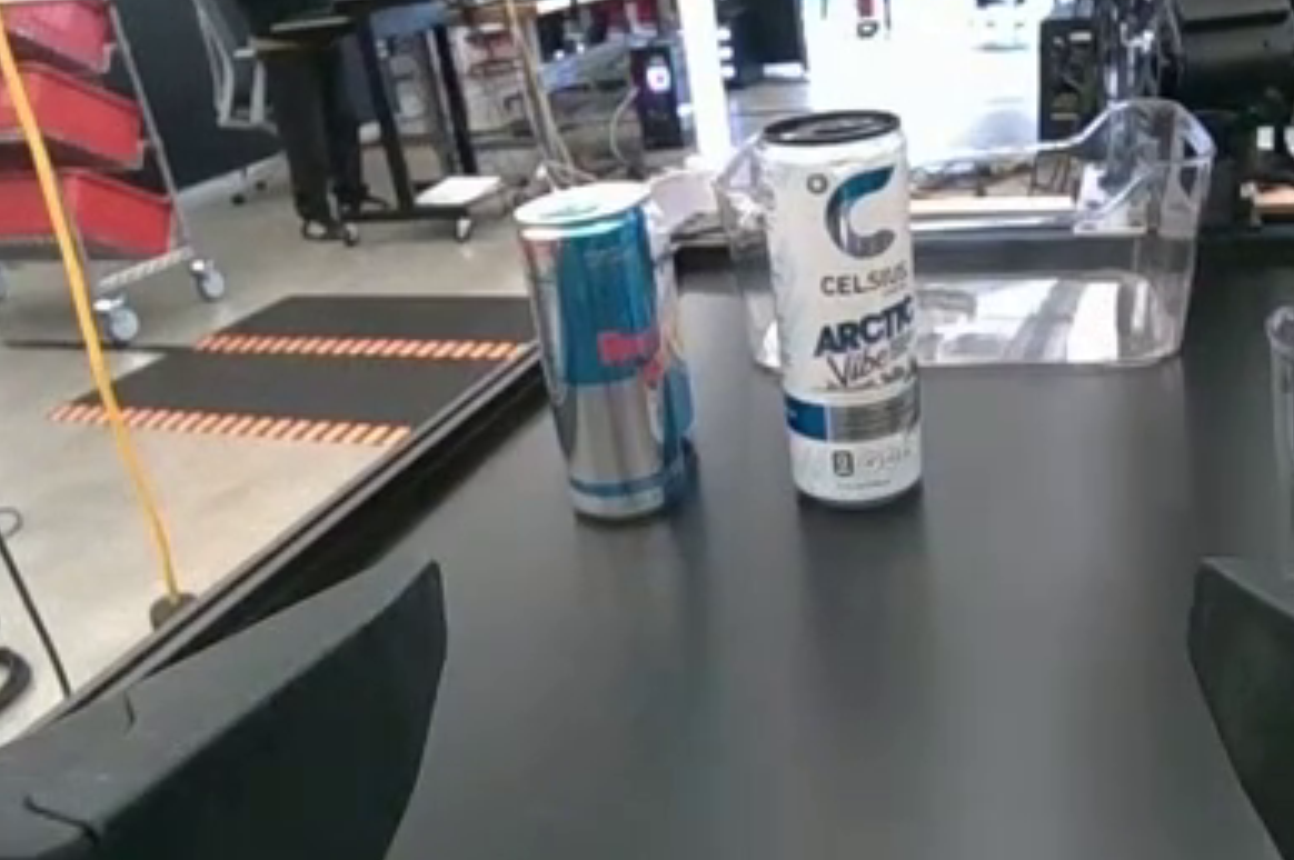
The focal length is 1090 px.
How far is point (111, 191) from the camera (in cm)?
343.0
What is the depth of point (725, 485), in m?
0.493
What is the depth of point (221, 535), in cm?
229.9
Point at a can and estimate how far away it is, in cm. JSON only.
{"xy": [832, 155], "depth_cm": 40.6}
